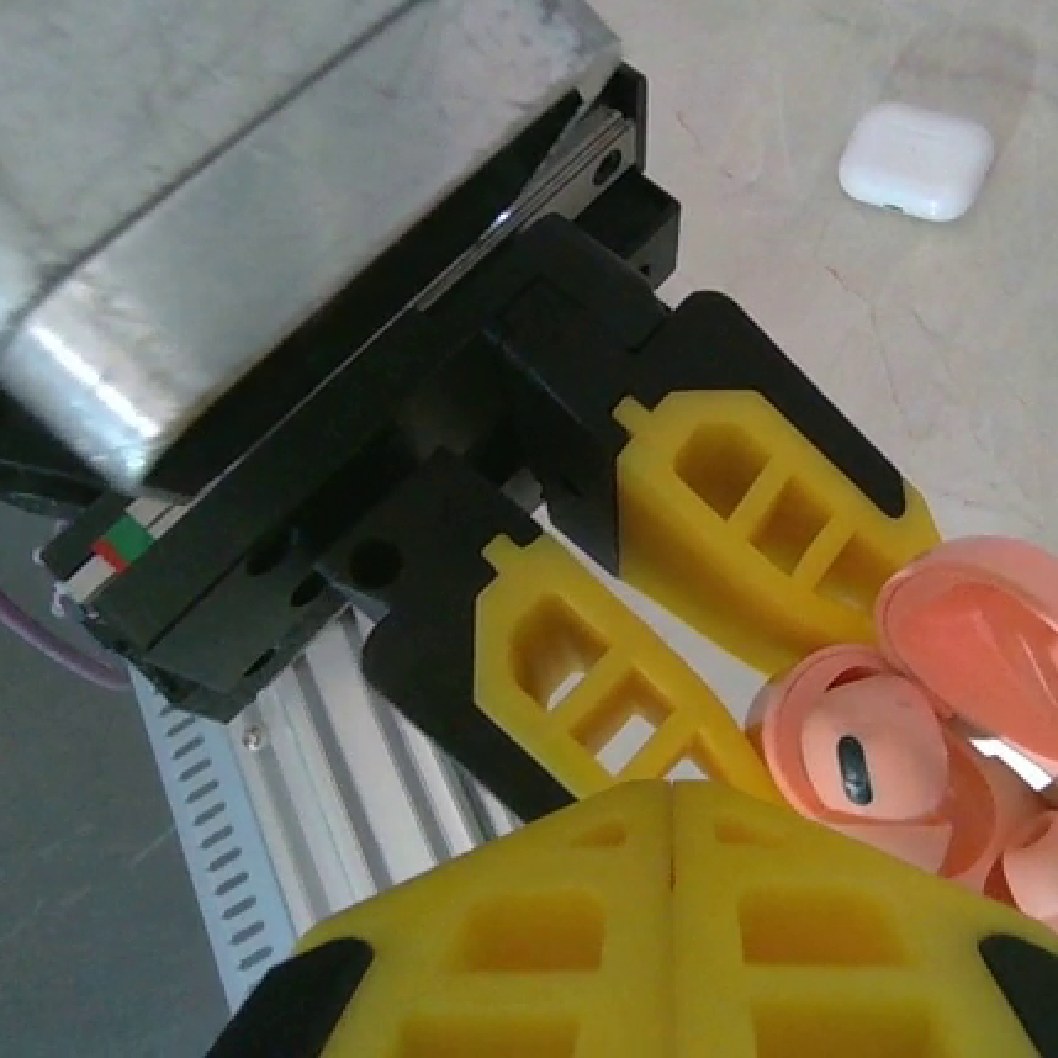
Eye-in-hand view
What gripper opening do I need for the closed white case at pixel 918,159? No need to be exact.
6 cm.

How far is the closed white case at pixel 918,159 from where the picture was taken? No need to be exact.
40 cm.

